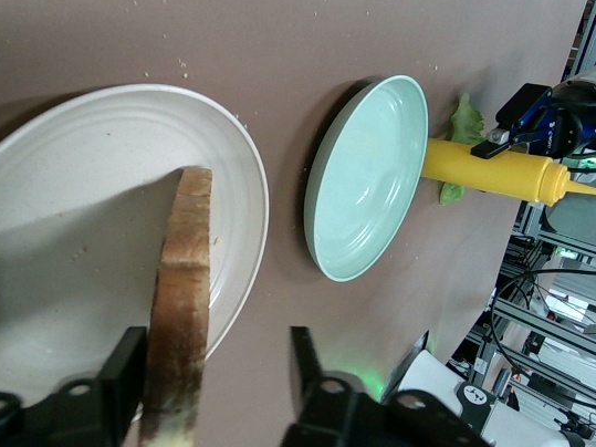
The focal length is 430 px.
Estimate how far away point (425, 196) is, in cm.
60.0
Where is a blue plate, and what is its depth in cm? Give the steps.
Location: (364, 178)
Edges: (330, 278), (397, 77)
Size in pixels = √((397 − 330)² + (278 − 77)²) = 212 px
Physical size ≈ 19.4 cm
Distance = focal length × physical size / size in pixels = 430 × 19.4 / 212 = 39.3 cm
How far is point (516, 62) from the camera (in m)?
0.728
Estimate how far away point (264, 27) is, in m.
0.273
